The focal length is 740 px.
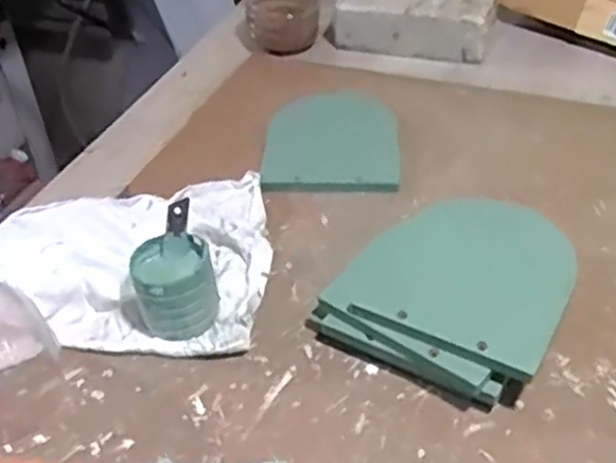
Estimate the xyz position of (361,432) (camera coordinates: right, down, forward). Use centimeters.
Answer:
(3.9, 14.6, 53.6)

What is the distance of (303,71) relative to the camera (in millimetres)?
986

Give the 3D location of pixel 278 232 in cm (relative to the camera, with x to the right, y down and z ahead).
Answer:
(-2.8, 0.1, 71.1)

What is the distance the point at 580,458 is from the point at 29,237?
51.2 centimetres

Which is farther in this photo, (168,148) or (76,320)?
(168,148)

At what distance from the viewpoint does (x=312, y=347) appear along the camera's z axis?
60.5 cm

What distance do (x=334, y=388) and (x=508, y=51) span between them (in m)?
0.618

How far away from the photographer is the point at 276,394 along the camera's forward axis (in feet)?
1.868

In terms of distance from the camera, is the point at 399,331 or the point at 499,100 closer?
the point at 399,331

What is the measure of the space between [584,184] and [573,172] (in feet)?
0.066

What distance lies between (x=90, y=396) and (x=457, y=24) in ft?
2.143

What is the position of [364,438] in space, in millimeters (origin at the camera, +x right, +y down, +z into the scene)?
(41, 149, 532)

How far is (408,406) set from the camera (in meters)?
0.553

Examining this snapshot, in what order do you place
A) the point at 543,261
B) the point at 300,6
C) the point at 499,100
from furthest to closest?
1. the point at 300,6
2. the point at 499,100
3. the point at 543,261

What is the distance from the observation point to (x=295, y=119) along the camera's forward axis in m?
0.788

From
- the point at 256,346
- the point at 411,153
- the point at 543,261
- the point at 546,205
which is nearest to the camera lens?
the point at 543,261

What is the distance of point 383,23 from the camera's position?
97.0 centimetres

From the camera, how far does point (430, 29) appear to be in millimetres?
963

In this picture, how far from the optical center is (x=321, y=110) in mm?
804

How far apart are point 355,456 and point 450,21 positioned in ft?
2.054

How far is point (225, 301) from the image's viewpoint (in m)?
0.646

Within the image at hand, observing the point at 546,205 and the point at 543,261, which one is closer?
the point at 543,261

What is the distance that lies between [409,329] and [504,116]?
1.284 feet
